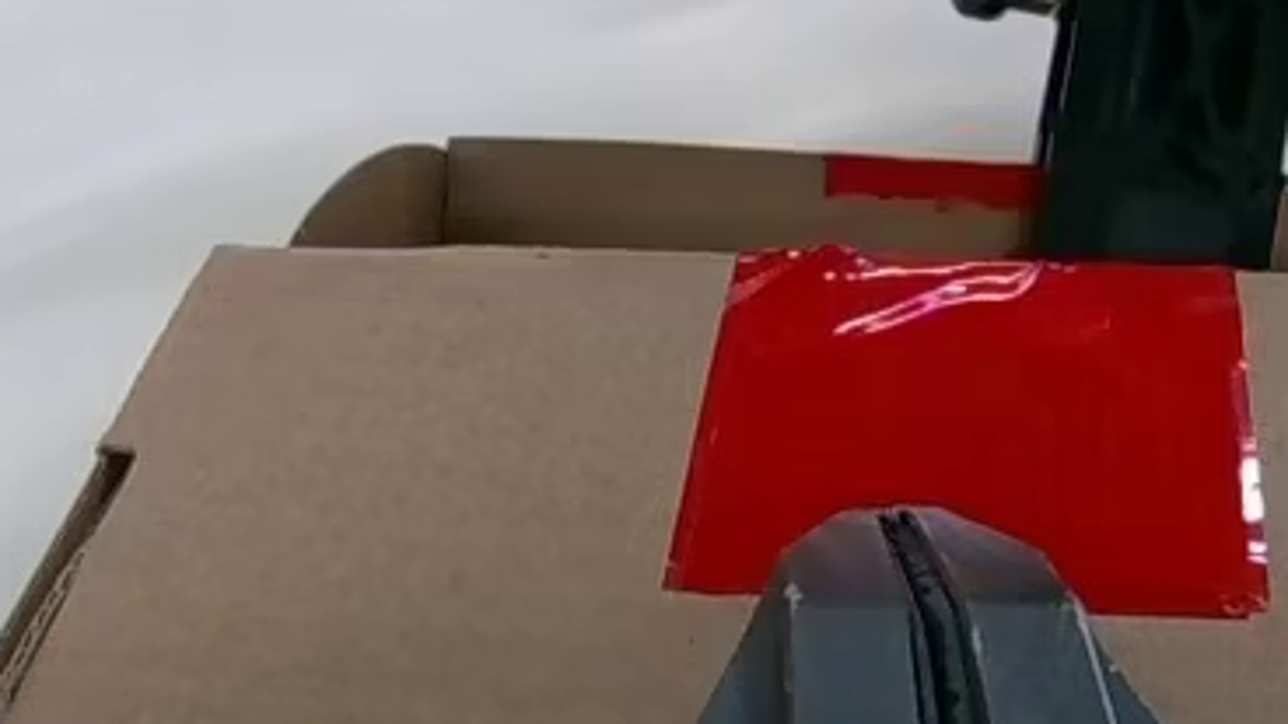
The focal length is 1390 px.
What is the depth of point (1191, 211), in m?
0.166
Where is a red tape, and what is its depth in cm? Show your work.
Pixel: (1048, 400)
Edges: (702, 417), (1254, 446)
Size in the image = sqrt((1254 - 702)**2 + (446 - 417)**2) = 553 px
Real size ~ 4.7 cm
Depth = focal length * real size / size in the image = 1390 * 4.7 / 553 = 11.8 cm
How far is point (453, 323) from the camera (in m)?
0.130
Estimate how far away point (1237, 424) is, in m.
0.116
